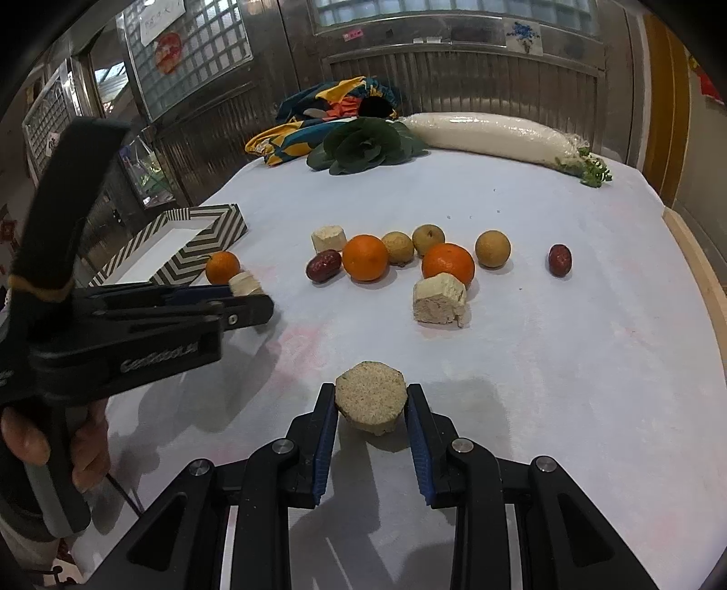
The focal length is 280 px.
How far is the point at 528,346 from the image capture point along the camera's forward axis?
0.463 feet

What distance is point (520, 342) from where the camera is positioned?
0.14 m

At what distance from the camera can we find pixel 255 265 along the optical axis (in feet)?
0.78

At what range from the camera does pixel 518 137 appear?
0.29m

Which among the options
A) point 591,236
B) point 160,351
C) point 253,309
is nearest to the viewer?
point 160,351

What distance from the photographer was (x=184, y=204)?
1024 mm

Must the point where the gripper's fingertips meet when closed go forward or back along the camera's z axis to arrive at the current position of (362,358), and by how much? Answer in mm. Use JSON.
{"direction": "forward", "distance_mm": 27}

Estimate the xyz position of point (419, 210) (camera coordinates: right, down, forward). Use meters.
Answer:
(0.052, -0.108, 0.251)

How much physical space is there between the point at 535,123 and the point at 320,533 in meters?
0.50

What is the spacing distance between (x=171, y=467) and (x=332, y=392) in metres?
0.12

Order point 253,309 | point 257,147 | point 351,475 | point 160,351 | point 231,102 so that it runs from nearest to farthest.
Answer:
1. point 160,351
2. point 351,475
3. point 253,309
4. point 257,147
5. point 231,102

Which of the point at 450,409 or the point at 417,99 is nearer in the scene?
the point at 450,409

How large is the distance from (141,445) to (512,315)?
0.27m

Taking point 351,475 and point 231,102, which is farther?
point 231,102

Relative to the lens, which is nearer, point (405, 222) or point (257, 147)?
point (405, 222)

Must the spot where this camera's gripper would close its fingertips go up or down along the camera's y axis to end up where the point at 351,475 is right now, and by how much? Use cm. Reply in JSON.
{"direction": "down", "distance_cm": 3.4}

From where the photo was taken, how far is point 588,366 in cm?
12.3

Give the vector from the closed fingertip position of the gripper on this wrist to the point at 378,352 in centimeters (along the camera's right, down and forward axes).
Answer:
(0.6, -1.9, 2.8)

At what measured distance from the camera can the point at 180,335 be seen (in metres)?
0.09

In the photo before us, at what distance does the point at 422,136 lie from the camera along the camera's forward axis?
0.36 metres

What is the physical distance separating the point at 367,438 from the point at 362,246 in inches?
4.65

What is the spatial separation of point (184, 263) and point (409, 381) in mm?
237

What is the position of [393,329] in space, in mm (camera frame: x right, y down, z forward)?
(16, 4, 167)

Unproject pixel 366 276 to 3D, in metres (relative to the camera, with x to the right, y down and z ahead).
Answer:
(0.001, -0.031, 0.187)

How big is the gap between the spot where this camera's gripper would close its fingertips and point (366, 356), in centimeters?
3.3

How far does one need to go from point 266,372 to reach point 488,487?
0.14 m

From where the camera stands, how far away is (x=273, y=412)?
5.62 inches
